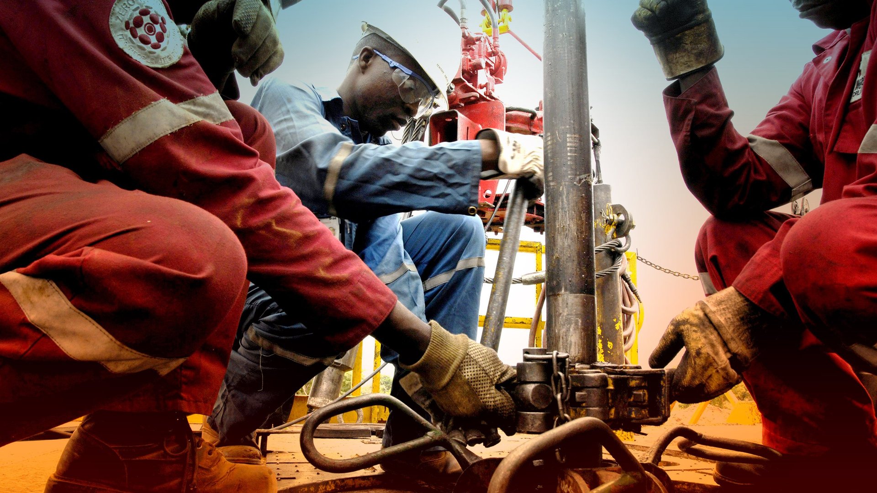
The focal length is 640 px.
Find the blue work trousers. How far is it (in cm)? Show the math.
Pixel: (289, 344)
Edges: (208, 420), (484, 249)
Size in the image = √((484 - 208)² + (420 - 249)²) = 325 px
True size ≈ 67.9 cm
Depth = focal length · true size / size in the image = 640 · 67.9 / 325 = 133.7 cm
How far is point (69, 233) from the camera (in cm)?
67.4
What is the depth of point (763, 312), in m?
0.99
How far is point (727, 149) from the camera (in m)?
1.26
